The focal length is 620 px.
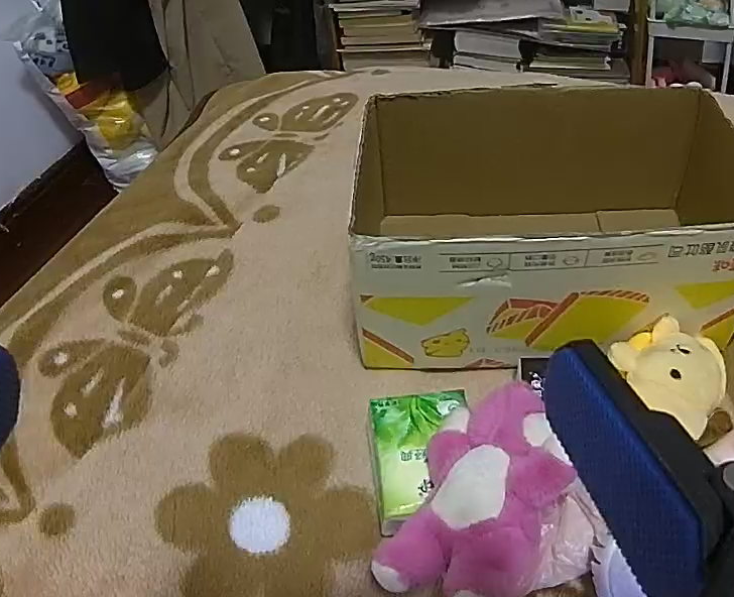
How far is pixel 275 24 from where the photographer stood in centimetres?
125.7

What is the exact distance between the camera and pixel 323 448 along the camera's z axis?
0.350m

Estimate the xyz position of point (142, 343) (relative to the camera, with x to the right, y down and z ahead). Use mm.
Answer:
(-157, 36, 423)

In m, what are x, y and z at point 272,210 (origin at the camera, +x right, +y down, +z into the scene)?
(-0.078, -0.073, 0.511)

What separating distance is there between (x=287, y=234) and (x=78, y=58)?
873 millimetres

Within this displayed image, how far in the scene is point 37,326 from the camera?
1.437 ft

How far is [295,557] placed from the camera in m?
0.300

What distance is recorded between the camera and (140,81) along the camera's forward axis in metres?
1.155

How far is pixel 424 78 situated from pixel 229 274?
366mm

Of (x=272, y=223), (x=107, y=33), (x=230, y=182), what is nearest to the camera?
(x=272, y=223)

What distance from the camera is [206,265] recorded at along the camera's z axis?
473 mm

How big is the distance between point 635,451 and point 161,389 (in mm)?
346

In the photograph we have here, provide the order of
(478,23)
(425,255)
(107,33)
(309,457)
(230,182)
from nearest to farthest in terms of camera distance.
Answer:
(425,255) → (309,457) → (230,182) → (107,33) → (478,23)

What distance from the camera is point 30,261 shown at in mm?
1257

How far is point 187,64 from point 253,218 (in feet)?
2.847

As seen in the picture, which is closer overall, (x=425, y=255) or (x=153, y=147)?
(x=425, y=255)

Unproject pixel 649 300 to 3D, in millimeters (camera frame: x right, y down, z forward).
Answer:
(159, 7, 326)

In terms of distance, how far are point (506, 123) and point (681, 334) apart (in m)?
0.184

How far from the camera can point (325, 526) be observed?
312 mm

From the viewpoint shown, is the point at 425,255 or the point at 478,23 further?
the point at 478,23

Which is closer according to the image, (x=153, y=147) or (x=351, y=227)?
(x=351, y=227)

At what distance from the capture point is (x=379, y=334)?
0.357m

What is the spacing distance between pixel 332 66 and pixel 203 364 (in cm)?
106.9
